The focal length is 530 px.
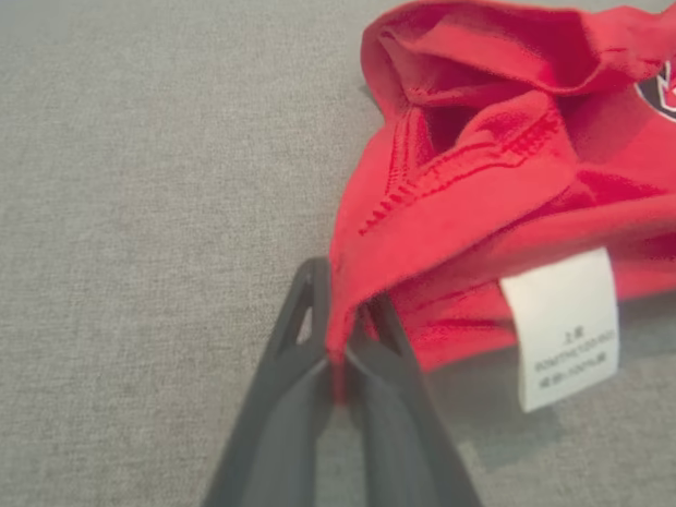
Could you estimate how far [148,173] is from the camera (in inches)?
8.32

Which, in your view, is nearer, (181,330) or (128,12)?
(181,330)

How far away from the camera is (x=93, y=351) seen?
16.6cm

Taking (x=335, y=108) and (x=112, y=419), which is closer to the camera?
(x=112, y=419)

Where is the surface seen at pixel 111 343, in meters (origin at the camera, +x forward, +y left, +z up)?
(0.167, 0.070, -0.028)

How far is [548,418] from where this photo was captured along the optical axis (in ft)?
0.49

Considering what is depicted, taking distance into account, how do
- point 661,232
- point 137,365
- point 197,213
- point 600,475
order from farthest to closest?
point 197,213
point 137,365
point 600,475
point 661,232

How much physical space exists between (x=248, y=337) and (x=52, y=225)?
3.56 inches

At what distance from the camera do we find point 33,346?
168 mm

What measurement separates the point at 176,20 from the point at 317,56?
0.09 metres

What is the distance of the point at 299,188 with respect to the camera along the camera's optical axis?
0.20 metres

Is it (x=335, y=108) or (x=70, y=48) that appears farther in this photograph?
(x=70, y=48)

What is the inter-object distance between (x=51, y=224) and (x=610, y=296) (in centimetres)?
18.5

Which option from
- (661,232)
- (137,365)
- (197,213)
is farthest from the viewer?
(197,213)

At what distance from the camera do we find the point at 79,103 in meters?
0.24

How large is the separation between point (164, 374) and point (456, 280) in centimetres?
9.7

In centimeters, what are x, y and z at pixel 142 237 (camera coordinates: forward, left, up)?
(19.1, 7.0, 0.6)

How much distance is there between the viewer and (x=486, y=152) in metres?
0.12

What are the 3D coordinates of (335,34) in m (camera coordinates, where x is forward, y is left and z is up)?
(0.277, 0.002, 0.115)

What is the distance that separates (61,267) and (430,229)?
140 millimetres

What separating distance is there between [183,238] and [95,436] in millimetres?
70

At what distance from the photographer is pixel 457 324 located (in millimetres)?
111

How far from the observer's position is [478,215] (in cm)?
10.5
